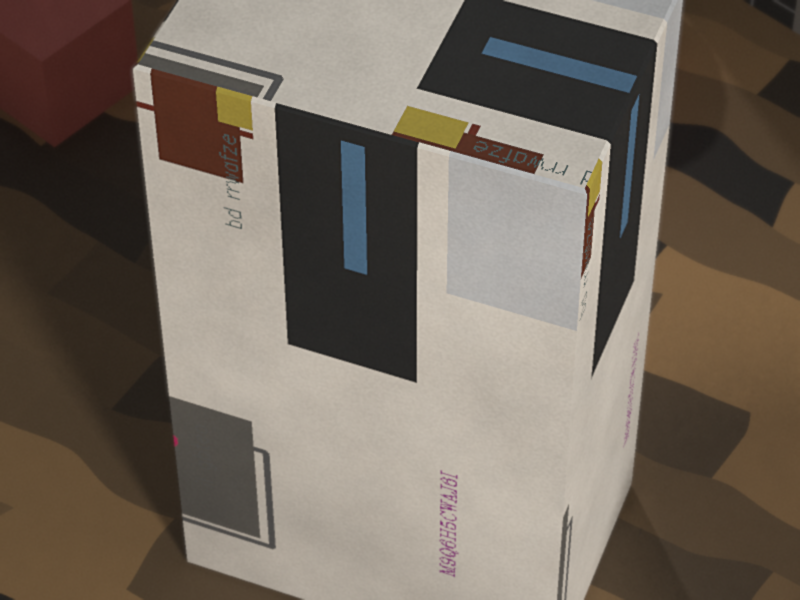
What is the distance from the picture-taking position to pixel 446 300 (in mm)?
544

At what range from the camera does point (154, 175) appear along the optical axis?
550 mm

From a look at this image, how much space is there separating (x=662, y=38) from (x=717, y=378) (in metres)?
0.179

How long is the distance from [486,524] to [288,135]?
0.388 ft

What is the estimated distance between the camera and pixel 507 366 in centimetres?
55.3

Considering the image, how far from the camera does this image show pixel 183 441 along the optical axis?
619 mm

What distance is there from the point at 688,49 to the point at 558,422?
0.801 ft

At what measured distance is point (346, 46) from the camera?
0.531 m

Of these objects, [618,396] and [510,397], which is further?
[618,396]

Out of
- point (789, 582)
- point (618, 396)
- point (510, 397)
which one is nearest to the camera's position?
point (510, 397)

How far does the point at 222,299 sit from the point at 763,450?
0.175m

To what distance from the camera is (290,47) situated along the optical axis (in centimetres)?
53.1

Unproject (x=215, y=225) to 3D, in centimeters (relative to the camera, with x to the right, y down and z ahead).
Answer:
(-3.9, -1.6, 55.5)

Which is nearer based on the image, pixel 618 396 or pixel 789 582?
pixel 618 396

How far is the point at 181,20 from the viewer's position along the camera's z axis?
0.536 meters

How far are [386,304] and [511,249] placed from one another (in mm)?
39

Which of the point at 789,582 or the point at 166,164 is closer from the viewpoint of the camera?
the point at 166,164

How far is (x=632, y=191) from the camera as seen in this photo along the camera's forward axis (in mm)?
553

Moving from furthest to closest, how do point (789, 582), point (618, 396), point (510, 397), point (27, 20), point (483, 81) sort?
point (27, 20) > point (789, 582) > point (618, 396) > point (510, 397) > point (483, 81)

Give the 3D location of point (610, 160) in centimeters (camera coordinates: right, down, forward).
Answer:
(4.1, -2.7, 51.9)

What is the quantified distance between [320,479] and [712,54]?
23.0 centimetres

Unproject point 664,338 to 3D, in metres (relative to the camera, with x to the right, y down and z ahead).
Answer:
(0.071, 0.010, 0.706)

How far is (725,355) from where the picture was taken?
2.302 feet
